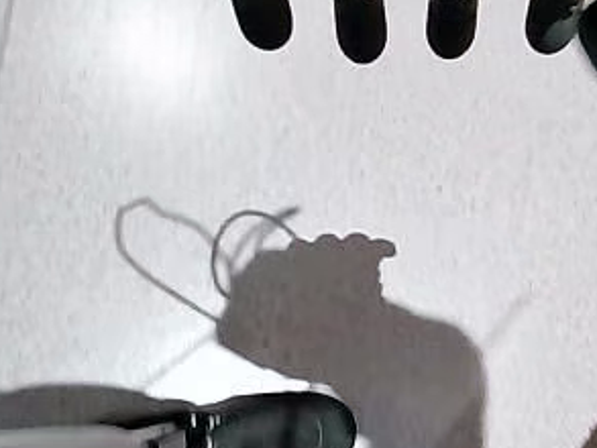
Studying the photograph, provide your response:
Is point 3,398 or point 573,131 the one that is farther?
point 573,131

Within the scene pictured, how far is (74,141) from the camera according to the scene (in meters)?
0.540

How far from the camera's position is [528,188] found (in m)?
0.547

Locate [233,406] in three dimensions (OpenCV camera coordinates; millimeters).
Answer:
(-48, 138, 492)

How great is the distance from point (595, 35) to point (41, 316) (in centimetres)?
50.3

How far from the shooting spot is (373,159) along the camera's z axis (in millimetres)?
548

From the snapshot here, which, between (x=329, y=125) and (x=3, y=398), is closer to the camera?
(x=3, y=398)

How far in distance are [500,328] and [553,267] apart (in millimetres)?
73

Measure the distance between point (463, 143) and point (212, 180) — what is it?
0.723ft

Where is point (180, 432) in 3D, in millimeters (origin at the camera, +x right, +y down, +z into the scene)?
(-81, 147, 462)

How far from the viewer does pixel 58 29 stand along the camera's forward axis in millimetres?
562

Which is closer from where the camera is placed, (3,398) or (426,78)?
(3,398)

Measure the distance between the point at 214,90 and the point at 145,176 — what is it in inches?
3.70

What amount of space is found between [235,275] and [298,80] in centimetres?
18.0

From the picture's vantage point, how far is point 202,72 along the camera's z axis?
56.1 centimetres

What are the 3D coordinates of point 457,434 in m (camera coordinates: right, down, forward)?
(0.128, 0.170, 0.501)

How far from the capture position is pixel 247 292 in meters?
0.522

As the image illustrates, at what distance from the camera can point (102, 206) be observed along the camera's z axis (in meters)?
0.530

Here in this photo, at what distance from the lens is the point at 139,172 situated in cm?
53.8

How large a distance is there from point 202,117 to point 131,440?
273 mm

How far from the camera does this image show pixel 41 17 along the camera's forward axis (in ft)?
1.848
